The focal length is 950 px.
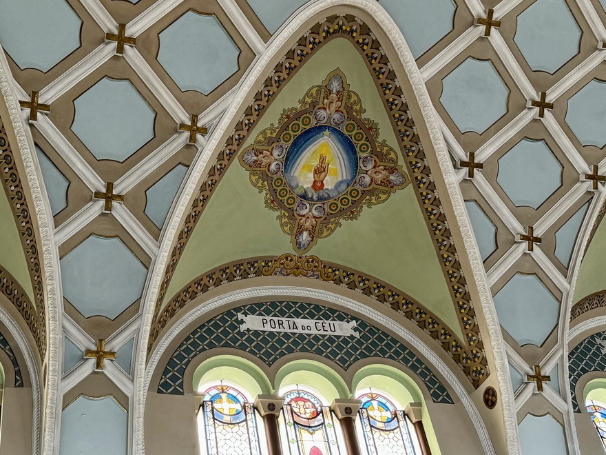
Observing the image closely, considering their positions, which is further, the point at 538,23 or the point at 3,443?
the point at 538,23

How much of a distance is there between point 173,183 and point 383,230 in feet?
8.77

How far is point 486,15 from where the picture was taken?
1033cm

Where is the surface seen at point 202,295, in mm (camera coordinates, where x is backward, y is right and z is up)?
(-10700, -1134, -768)

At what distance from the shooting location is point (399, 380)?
35.5 feet

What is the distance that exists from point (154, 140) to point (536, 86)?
4.34m

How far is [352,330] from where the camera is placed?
1115cm

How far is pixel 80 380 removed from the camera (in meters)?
9.10

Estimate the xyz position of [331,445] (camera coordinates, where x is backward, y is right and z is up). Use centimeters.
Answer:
(-977, 29, -225)

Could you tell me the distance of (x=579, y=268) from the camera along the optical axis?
11.4 metres

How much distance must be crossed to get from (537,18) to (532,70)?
22.6 inches

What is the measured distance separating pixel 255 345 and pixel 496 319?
2.73m

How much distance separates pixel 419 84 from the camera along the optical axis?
10250 millimetres

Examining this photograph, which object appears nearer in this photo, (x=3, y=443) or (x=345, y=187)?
(x=3, y=443)

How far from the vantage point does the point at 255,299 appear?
36.2ft

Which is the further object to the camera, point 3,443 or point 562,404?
point 562,404

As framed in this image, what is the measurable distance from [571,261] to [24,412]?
21.0 ft

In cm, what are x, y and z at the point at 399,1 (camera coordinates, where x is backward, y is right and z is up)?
(-1005, 100, 236)

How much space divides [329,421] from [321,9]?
428cm

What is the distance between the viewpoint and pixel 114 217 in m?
9.73

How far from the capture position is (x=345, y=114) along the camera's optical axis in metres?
10.5
